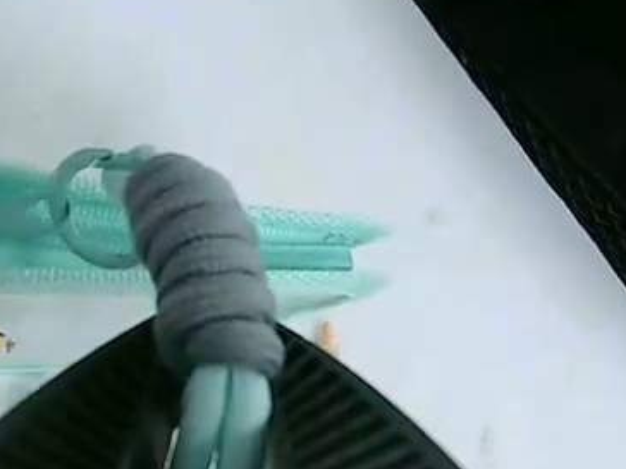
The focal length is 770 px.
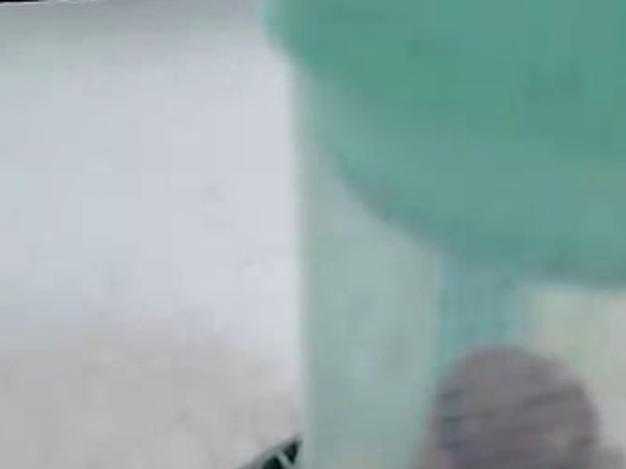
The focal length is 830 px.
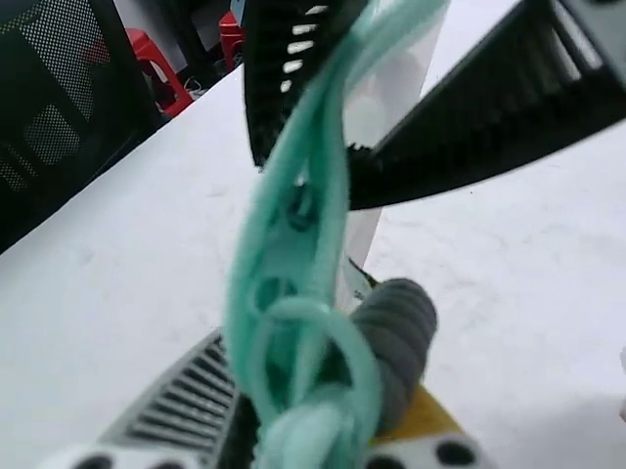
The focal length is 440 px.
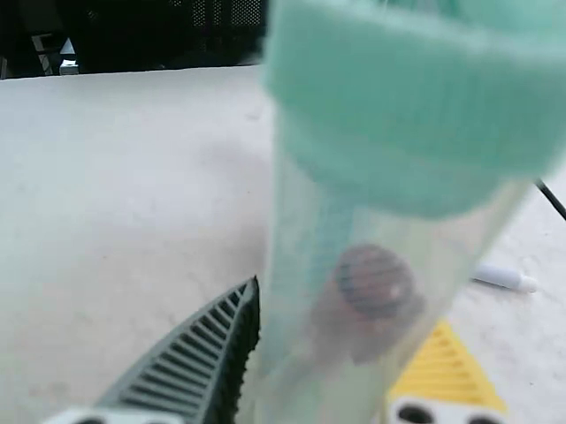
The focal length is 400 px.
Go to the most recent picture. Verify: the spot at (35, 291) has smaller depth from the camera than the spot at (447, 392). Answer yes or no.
No.
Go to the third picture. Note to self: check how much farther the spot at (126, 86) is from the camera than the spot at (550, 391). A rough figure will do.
Something like 0.39m.
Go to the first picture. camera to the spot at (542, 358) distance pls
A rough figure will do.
Its depth is about 0.48m.
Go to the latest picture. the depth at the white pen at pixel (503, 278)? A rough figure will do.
0.27m or so.
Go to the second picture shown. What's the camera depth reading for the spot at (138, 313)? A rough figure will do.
0.30m, roughly.
